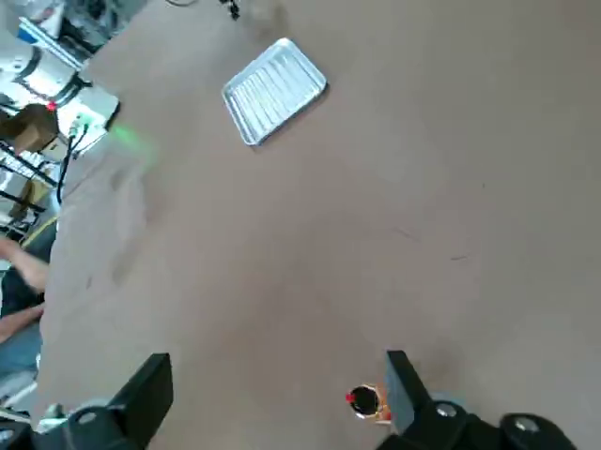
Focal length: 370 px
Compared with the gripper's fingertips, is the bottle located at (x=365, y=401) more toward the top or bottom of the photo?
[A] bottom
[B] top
A
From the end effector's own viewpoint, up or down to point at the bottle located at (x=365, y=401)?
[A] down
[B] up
A
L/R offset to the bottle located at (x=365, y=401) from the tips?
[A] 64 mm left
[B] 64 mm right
B
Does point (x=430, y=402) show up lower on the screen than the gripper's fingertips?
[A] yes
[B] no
A
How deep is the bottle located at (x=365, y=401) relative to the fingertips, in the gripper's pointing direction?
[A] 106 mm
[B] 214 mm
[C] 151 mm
C
